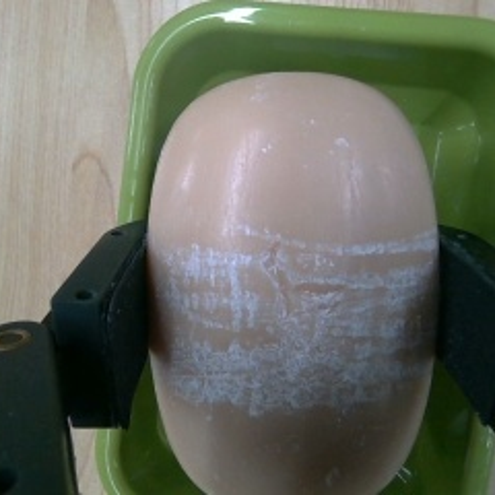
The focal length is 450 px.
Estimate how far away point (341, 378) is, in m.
0.069
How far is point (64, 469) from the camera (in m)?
0.045
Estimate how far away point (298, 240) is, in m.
0.065
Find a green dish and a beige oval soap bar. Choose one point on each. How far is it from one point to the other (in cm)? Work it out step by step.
Green dish: at (458, 67), depth ≈ 9.5 cm
Beige oval soap bar: at (293, 238), depth ≈ 6.5 cm
Difference across the image ≈ 5.4 cm
Depth difference = 9.5 - 6.5 = 3.0 cm
Total distance = √(difference across the image² + depth difference²) = √(5.4² + 3.0²) = 6.2 cm
